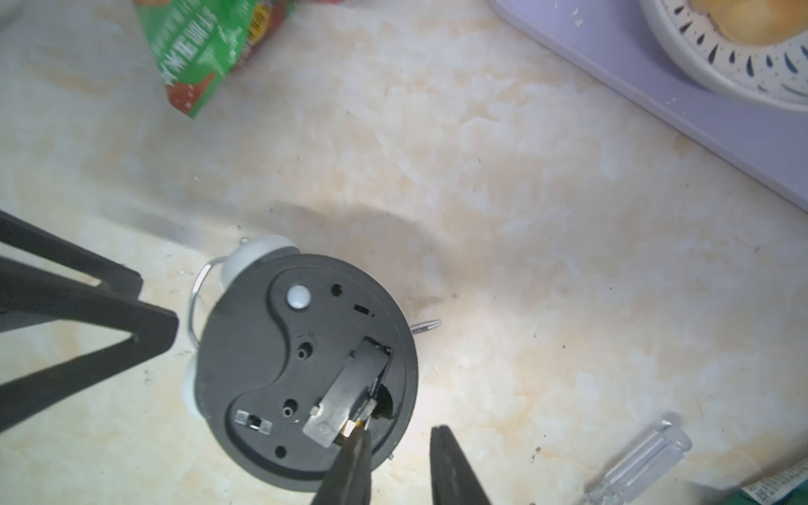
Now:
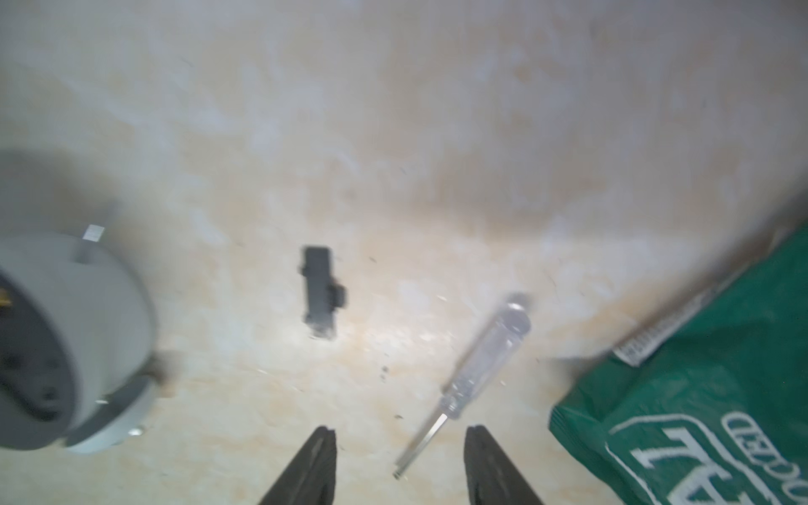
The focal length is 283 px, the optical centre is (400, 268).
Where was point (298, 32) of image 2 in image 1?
[567, 176]
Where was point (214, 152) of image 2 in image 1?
[466, 221]
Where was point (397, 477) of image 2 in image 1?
out of view
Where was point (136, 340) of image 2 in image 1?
hidden
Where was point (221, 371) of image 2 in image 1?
hidden
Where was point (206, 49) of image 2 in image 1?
[497, 158]
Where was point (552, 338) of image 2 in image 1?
[692, 462]
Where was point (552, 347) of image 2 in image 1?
[691, 470]
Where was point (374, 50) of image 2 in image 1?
[616, 206]
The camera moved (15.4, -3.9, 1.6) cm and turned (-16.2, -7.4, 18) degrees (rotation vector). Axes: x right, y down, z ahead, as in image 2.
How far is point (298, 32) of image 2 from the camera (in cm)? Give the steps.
In image 1: (567, 176)
Lens distortion: small, but non-square pixels can throw off triangulation
Depth ~ 13.4 cm
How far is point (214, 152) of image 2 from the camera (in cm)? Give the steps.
In image 1: (466, 221)
Lens distortion: small
Without the rotation = (466, 221) rotated by (16.2, 7.4, -18) degrees = (481, 102)
Shift in x = 481 - 214 = 267 px
Pixels from centre = 481 - 400 = 81 px
Depth = (focal length * move right - pixels from centre * move ahead) / shift = (283 * 15.4 - 81 * 1.6) / 267 = (4358.2 - 129.6) / 267 = 4228.6 / 267 = 15.8 cm
